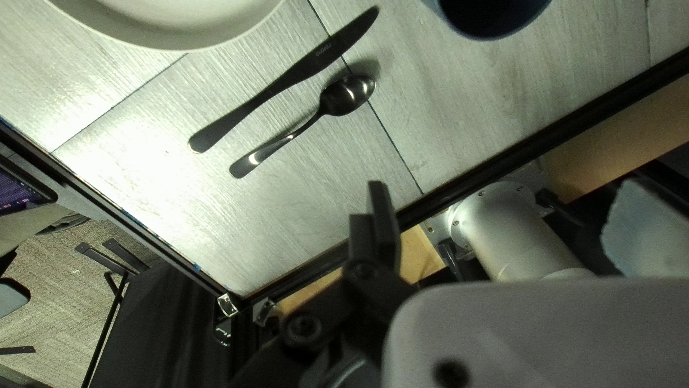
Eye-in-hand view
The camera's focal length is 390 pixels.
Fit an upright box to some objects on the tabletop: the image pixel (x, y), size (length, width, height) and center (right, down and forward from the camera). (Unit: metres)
silver spoon: [342, 97]; [0.190, 0.033, 0.021]; [-0.052, -0.073, 0.420] m

